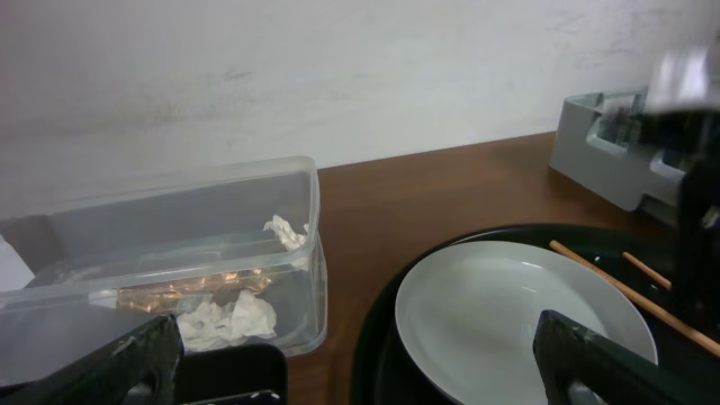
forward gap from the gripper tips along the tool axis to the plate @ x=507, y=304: 18.2 centimetres
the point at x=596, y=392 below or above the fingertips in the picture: below
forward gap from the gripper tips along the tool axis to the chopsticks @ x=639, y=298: 17.3 centimetres
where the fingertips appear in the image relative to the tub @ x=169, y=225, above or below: below
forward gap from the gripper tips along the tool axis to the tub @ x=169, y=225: 30.0 centimetres
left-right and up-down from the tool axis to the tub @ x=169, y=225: 22.4 centimetres left, 13.9 centimetres down
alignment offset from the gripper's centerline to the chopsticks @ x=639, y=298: 24.0 centimetres right, 13.8 centimetres down
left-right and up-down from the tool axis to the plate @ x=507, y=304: 13.2 centimetres right, 15.2 centimetres down
